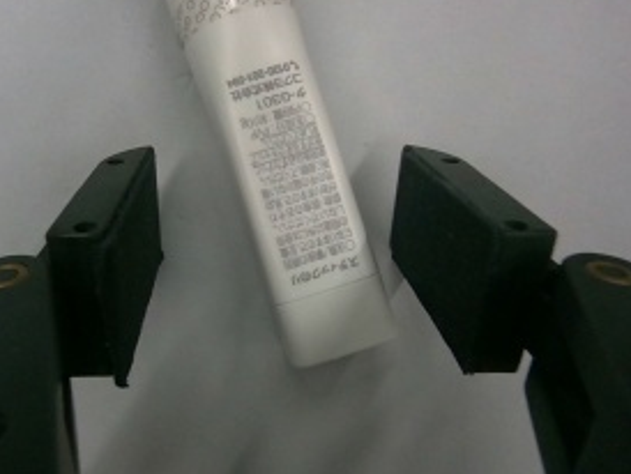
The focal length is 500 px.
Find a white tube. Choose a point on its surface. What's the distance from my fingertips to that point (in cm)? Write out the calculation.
Where the fingertips would meet: at (288, 216), depth ≈ 11.2 cm
White tube: at (279, 162), depth ≈ 8.8 cm
Forward = object depth − fingertip depth = 8.8 − 11.2 = -2.4 cm
Right of the fingertips ≈ -0.4 cm
Down from the fingertips ≈ -1.0 cm
Total distance = √(forward² + right² + down²) = √((-2.4)² + (-0.4)² + (-1.0)²) = 2.6 cm
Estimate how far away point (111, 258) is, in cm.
6.8
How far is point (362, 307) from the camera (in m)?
0.087
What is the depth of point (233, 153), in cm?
9.0
